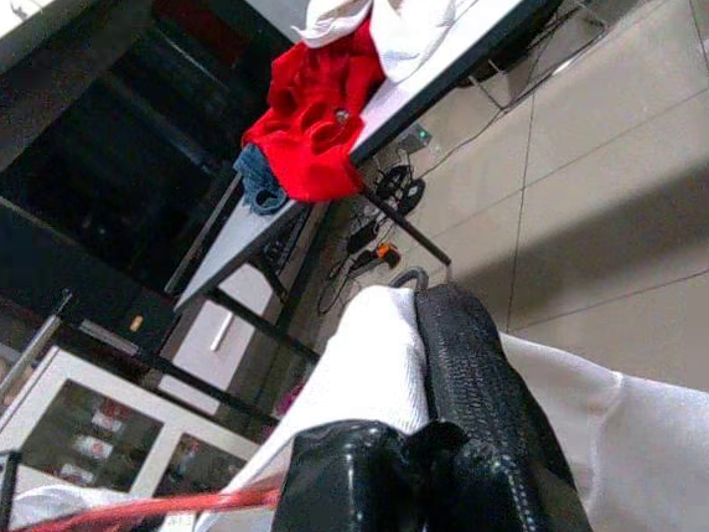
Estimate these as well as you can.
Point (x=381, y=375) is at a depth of 7.3 cm.
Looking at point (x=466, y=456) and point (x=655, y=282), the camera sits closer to point (x=466, y=456).
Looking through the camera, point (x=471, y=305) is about 9.0 cm away.
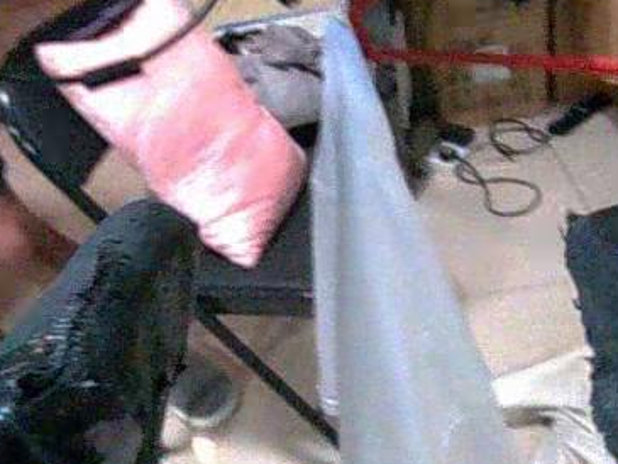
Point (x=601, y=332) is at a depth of 8.9 cm.
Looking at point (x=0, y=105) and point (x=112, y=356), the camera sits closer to point (x=112, y=356).
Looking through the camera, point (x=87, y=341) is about 6.8 cm away.
